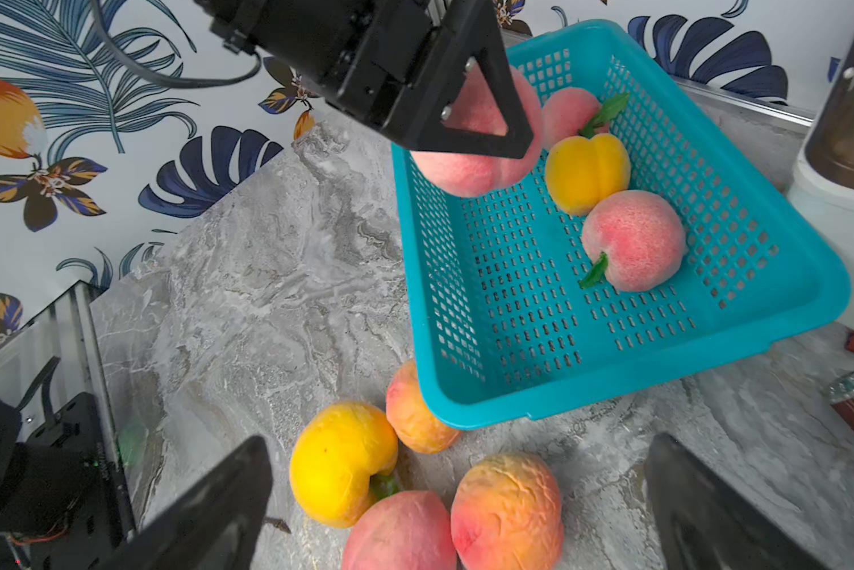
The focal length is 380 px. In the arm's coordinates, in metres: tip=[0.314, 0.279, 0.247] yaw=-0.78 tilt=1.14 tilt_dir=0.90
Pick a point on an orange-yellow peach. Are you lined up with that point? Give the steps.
Orange-yellow peach: at (507, 506)
Going straight down, the gripper lands at: (525, 516)
Error right in the picture ≈ -0.010 m
Error up in the picture ≈ 0.004 m
Picture right, in the arm's axes = (cos(yaw), sin(yaw)) = (cos(-0.78), sin(-0.78)) = (0.711, -0.703)
Picture up, in the arm's axes = (-sin(yaw), cos(yaw)) = (0.703, 0.711)
Move = error right × picture right + error up × picture up = -0.010 × (0.711, -0.703) + 0.004 × (0.703, 0.711) = (-0.004, 0.010) m
Goal = tip + move = (0.314, 0.279) + (-0.004, 0.010) = (0.310, 0.289) m
Distance to move = √((-0.004)² + 0.010²) = 0.011 m
Lined up (within 0.02 m)? 0.011 < 0.02, so yes
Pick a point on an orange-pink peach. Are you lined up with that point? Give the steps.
Orange-pink peach: at (397, 553)
Going straight down, the gripper lands at: (525, 516)
Error right in the picture ≈ -0.076 m
Error up in the picture ≈ -0.017 m
Picture right, in the arm's axes = (cos(yaw), sin(yaw)) = (cos(-0.78), sin(-0.78)) = (0.711, -0.703)
Picture up, in the arm's axes = (-sin(yaw), cos(yaw)) = (0.703, 0.711)
Move = error right × picture right + error up × picture up = -0.076 × (0.711, -0.703) + (-0.017) × (0.703, 0.711) = (-0.066, 0.041) m
Goal = tip + move = (0.314, 0.279) + (-0.066, 0.041) = (0.248, 0.320) m
Distance to move = √((-0.066)² + 0.041²) = 0.078 m
Lined up (within 0.02 m)? 0.078 ≥ 0.02, so no
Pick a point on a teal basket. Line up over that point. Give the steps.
Teal basket: at (533, 347)
Going straight down, the gripper lands at: (525, 516)
Error right in the picture ≈ 0.013 m
Error up in the picture ≈ 0.121 m
Picture right, in the arm's axes = (cos(yaw), sin(yaw)) = (cos(-0.78), sin(-0.78)) = (0.711, -0.703)
Picture up, in the arm's axes = (-sin(yaw), cos(yaw)) = (0.703, 0.711)
Move = error right × picture right + error up × picture up = 0.013 × (0.711, -0.703) + 0.121 × (0.703, 0.711) = (0.094, 0.077) m
Goal = tip + move = (0.314, 0.279) + (0.094, 0.077) = (0.408, 0.356) m
Distance to move = √(0.094² + 0.077²) = 0.122 m
Lined up before the move (within 0.02 m)? 0.122 ≥ 0.02, so no
